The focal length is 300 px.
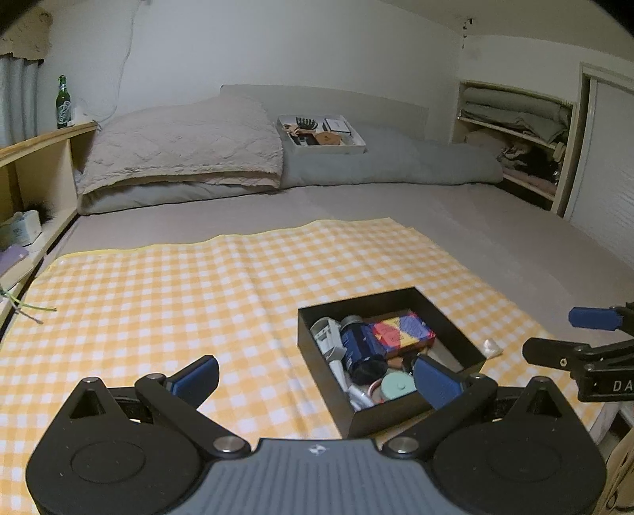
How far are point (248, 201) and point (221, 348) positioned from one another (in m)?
0.658

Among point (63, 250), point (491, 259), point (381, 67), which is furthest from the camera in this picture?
point (381, 67)

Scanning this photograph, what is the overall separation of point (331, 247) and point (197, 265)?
30.7 centimetres

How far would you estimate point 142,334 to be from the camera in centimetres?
40.7

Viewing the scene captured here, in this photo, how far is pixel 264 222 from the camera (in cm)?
81.2

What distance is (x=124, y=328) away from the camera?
0.410 metres

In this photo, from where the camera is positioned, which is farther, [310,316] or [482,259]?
[482,259]

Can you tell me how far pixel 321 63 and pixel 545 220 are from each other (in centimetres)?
127.6

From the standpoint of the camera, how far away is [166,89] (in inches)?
36.71

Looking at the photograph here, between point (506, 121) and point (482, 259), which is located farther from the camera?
point (506, 121)

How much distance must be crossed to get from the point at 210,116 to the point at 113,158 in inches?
14.42

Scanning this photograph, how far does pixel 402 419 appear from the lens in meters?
0.323

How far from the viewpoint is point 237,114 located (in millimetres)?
905

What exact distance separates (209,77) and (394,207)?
0.969 meters

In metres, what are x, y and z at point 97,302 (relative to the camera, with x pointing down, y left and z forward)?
(0.026, 0.410, 0.446)

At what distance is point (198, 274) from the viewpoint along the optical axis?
573mm

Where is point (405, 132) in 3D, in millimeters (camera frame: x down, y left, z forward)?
(-891, -511, 1469)

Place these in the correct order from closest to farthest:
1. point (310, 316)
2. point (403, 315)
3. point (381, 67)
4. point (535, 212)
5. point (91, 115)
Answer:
point (310, 316), point (403, 315), point (91, 115), point (535, 212), point (381, 67)

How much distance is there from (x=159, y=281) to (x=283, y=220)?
40.3 cm

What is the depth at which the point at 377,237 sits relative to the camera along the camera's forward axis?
2.527ft

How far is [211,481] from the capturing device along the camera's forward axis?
0.047 m

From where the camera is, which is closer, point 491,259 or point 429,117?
point 491,259

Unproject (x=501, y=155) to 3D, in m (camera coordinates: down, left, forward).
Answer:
(-0.803, -1.125, 1.402)
